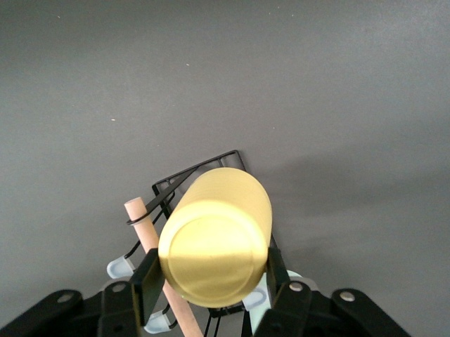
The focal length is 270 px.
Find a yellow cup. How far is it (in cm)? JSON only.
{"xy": [214, 239], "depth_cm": 13.9}
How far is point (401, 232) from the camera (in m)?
0.36
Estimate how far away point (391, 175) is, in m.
0.35
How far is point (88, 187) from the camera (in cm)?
40.7
